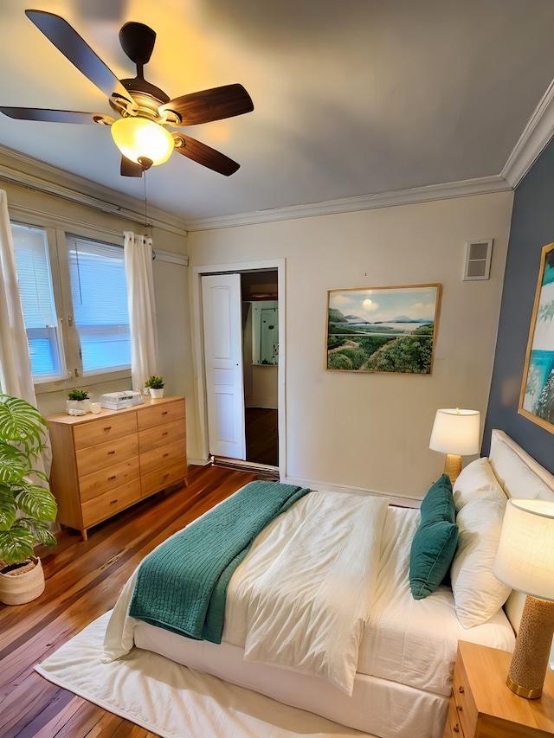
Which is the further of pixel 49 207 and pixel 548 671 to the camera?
pixel 49 207

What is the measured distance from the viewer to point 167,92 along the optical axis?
1.60 meters

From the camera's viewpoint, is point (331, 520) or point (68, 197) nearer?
point (331, 520)

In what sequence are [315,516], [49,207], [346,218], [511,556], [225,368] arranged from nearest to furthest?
1. [511,556]
2. [315,516]
3. [49,207]
4. [346,218]
5. [225,368]

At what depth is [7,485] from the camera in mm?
1862

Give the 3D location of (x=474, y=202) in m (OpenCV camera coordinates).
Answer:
(1.53, -1.28, 2.55)

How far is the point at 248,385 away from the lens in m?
6.27

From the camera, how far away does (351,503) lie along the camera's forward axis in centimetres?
207

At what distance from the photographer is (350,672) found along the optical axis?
1.17m

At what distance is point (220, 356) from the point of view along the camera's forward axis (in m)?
3.76

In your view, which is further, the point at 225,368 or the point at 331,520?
the point at 225,368

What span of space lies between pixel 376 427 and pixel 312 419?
2.01ft

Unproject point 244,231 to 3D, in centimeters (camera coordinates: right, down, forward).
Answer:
(-33, -139, 335)

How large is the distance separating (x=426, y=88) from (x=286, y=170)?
1022mm

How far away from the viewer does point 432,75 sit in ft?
4.76

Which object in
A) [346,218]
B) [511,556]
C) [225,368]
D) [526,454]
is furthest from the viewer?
[225,368]

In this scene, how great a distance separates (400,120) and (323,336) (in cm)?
173

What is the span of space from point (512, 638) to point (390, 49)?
2.25 m

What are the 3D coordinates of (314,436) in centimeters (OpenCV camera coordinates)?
(37, 67, 329)

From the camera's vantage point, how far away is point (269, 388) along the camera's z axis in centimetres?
623

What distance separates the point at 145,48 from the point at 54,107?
32.9 inches

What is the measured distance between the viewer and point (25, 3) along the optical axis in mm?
1130

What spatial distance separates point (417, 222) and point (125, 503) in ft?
11.0
